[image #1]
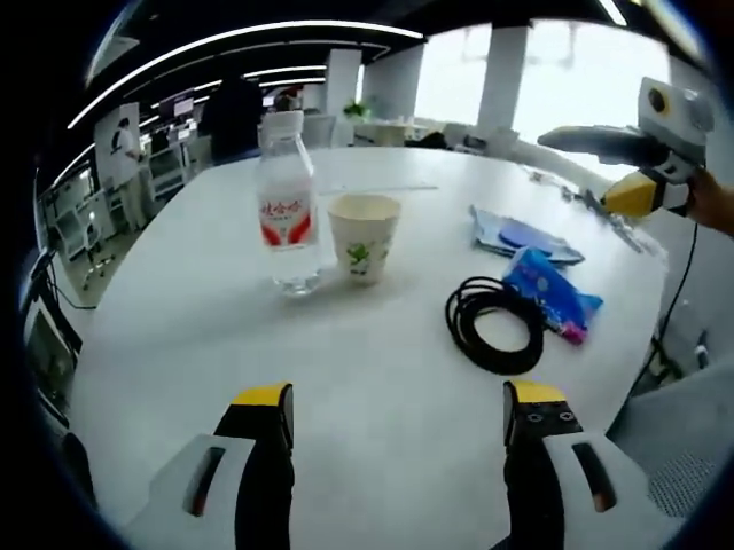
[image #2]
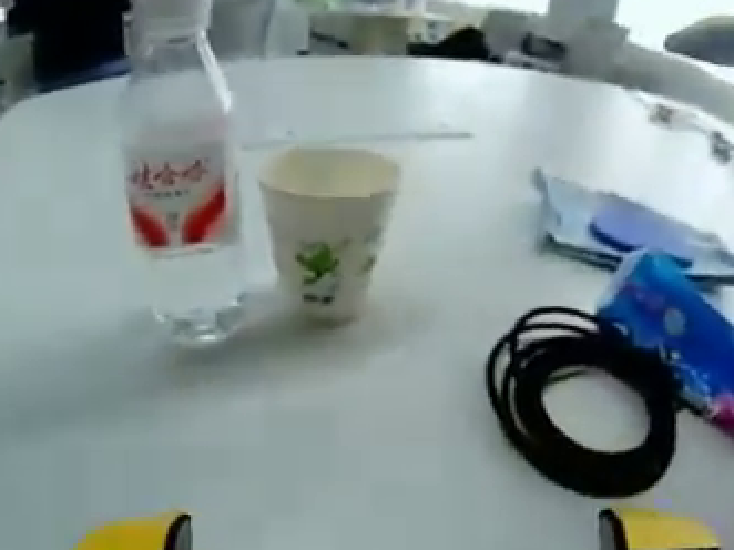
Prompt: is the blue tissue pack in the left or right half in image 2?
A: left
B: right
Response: B

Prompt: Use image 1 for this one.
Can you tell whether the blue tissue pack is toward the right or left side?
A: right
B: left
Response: A

